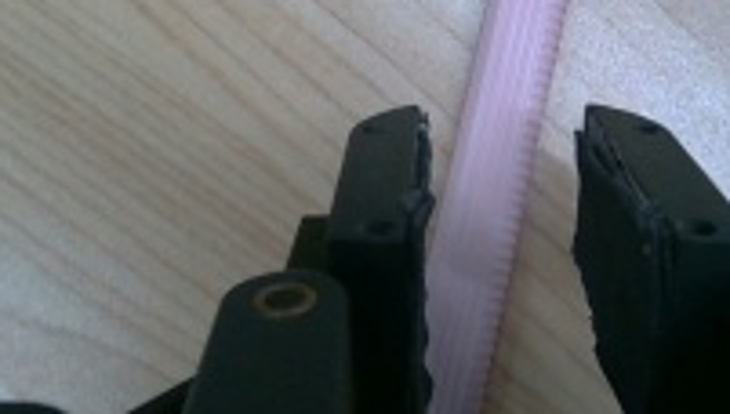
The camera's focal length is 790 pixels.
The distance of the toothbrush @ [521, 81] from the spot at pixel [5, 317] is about 9.5 centimetres.
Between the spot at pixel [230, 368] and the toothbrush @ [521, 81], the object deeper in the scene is the toothbrush @ [521, 81].
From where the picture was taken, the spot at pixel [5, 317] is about 14.0 centimetres away.
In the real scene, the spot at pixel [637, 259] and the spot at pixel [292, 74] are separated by 7.3 centimetres, point to point.
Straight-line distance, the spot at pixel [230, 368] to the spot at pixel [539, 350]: 7.3 centimetres.
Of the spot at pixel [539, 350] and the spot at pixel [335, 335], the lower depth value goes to the spot at pixel [335, 335].
